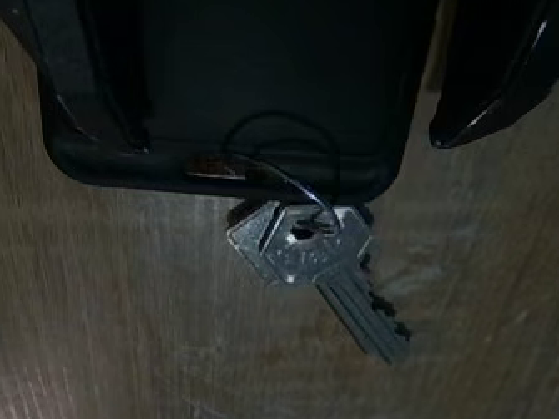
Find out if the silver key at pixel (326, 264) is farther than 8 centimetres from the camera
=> Yep.
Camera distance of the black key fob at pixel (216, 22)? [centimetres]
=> I'd estimate 10 centimetres.
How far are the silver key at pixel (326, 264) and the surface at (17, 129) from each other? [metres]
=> roughly 0.07 metres
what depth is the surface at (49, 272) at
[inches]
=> Approximately 6 inches.
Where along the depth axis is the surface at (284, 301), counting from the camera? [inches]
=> It's about 6 inches away.
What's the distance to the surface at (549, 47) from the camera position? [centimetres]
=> The camera is 8 centimetres from the surface at (549, 47).
